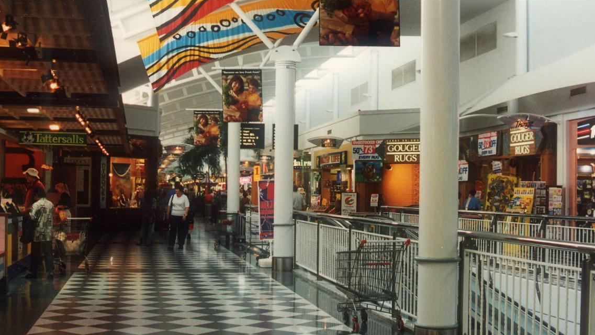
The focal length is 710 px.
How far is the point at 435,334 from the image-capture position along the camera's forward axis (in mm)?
6679

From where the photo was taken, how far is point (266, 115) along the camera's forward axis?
50911 millimetres

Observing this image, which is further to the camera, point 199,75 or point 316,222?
point 199,75

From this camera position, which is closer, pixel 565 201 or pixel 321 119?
pixel 565 201

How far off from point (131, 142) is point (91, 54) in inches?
671

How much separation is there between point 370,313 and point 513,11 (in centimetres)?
1211

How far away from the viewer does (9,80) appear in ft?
36.3

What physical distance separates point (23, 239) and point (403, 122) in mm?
15151

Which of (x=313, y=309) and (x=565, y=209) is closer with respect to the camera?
(x=313, y=309)

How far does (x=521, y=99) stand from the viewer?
18127 mm

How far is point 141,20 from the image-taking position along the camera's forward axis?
20.2 metres

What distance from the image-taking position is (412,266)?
333 inches

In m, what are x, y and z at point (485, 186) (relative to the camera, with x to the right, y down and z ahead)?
(5.59, 0.55, 21.14)

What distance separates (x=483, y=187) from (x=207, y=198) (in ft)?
62.8

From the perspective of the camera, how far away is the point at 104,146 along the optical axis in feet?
76.4

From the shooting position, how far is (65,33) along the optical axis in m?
8.23

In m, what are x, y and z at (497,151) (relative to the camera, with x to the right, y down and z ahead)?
(5.42, -0.43, 19.26)

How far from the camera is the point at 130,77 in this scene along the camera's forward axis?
21413 millimetres

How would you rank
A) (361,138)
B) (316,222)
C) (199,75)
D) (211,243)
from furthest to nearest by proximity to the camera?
(199,75) > (361,138) > (211,243) > (316,222)

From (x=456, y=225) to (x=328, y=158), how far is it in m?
25.2

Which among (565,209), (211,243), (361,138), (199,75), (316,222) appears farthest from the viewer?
(199,75)

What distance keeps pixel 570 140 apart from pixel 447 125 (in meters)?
11.2

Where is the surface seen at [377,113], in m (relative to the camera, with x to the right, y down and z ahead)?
(2.77, -1.89, 24.71)
